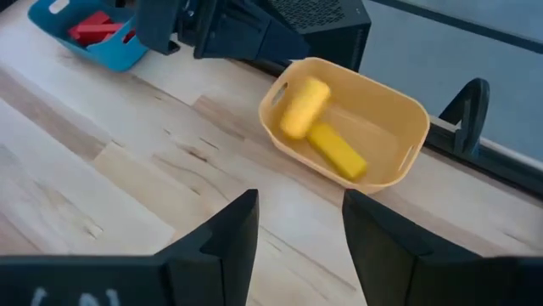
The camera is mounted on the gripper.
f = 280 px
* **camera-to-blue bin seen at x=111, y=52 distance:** 368 mm.
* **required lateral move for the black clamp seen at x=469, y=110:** Right.
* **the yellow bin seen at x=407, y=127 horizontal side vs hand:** Right.
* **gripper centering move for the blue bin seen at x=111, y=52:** 229 mm to the left, 55 mm up.
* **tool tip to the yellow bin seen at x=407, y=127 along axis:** 181 mm.
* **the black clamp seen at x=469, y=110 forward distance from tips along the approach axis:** 197 mm.
